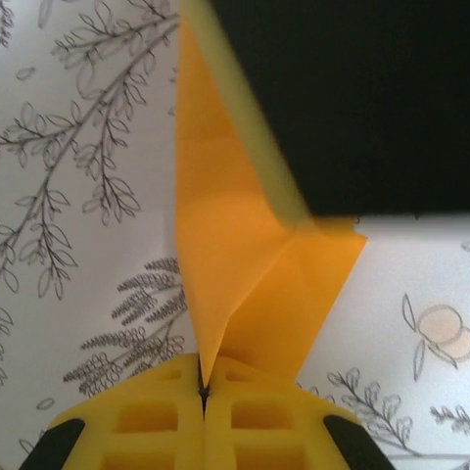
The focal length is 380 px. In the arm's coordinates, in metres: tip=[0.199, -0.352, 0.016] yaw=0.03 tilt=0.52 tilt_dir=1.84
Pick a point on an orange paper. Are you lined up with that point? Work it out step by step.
Orange paper: at (242, 274)
Where the gripper would land: (205, 371)
Error right in the picture ≈ 0.010 m
Error up in the picture ≈ 0.025 m
Picture right, in the arm's axes = (cos(yaw), sin(yaw)) = (cos(0.03), sin(0.03)) = (1.000, 0.030)
Picture up, in the arm's axes = (-sin(yaw), cos(yaw)) = (-0.030, 1.000)
Move = error right * picture right + error up * picture up = 0.010 * (1.000, 0.030) + 0.025 * (-0.030, 1.000) = (0.009, 0.025) m
Target = tip + move = (0.199, -0.352) + (0.009, 0.025) = (0.208, -0.327) m
Distance to move = sqrt(0.009^2 + 0.025^2) = 0.027 m
Lined up (within 0.02 m)? 0.027 >= 0.02, so no
